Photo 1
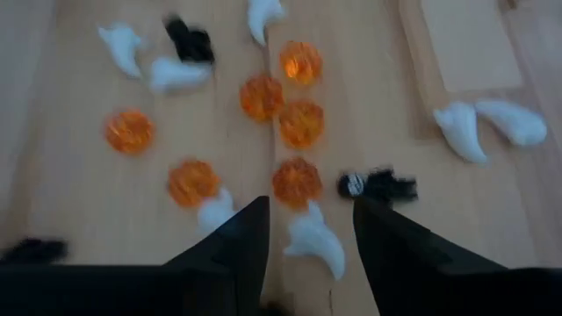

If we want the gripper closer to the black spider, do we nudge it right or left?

left

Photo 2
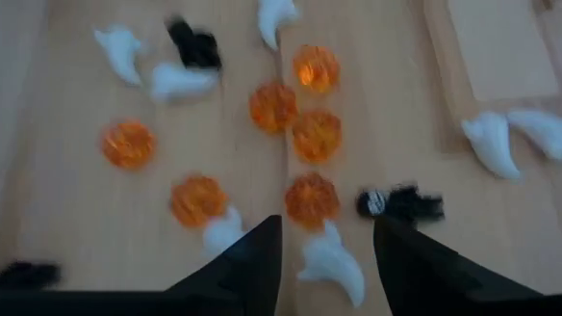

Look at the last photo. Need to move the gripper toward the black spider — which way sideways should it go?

left

